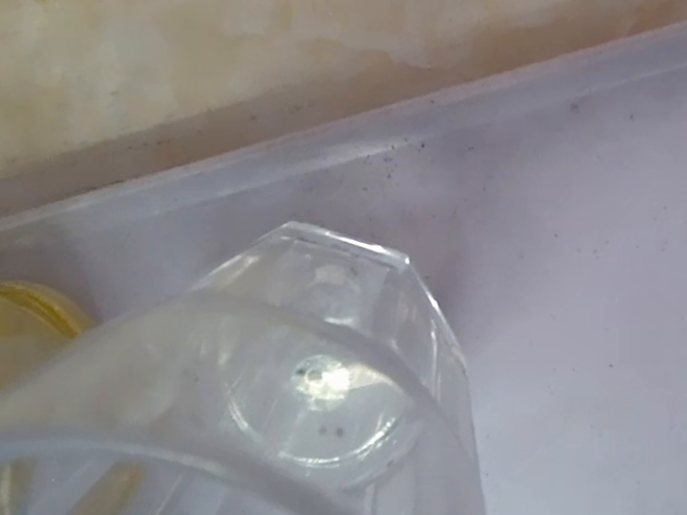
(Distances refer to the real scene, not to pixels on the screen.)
need distance the spot at 213,34 to the spot at 409,72
~54 mm

Depth of the spot at 106,212 from the viewer?
~208 mm

Give the depth of the spot at 409,72 relative to the camera.
~179 mm

What is the depth value of the spot at 371,72?
~182 mm

Need the farther of the spot at 213,34 and the spot at 652,117 from the camera.
the spot at 213,34

What is the distance between the camera and the spot at 28,216?
~214 mm

What's the camera depth reading for the spot at 649,354?
~170 mm

